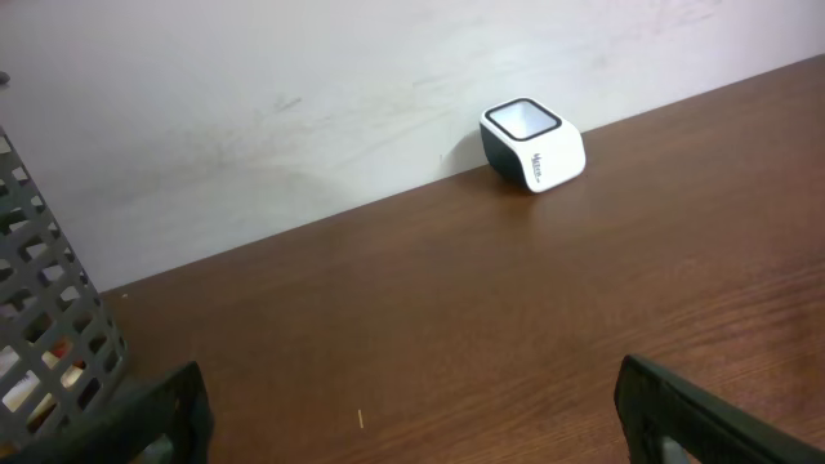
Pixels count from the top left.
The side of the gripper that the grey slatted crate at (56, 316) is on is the left.
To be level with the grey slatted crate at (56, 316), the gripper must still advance 18 cm.
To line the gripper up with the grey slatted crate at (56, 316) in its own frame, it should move 27 cm left and 12 cm down.
